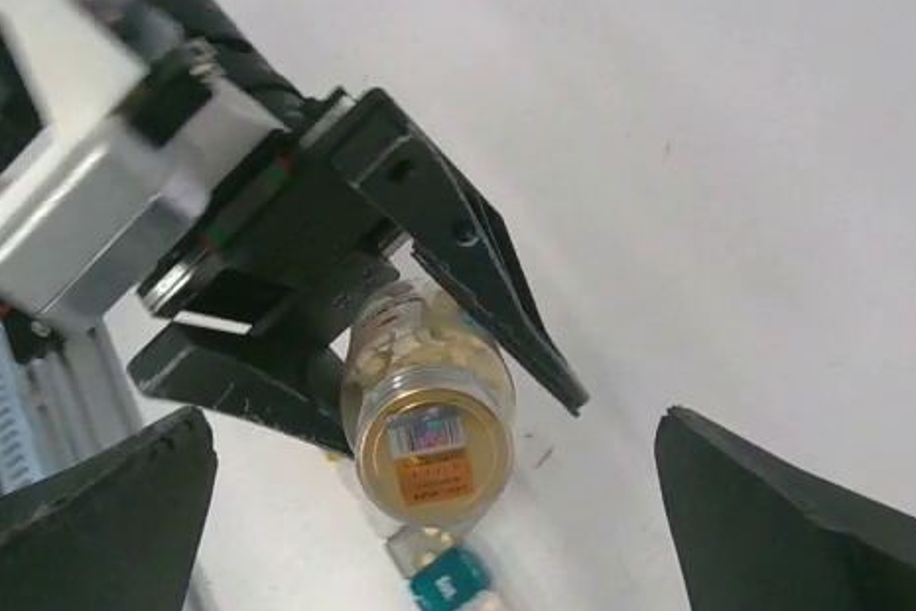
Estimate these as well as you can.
1. The yellow lid: how wide?
a: 4cm
b: 8cm
a
2. At what distance from the camera does the yellow lid appear?
a: 26cm
b: 19cm
c: 37cm
b
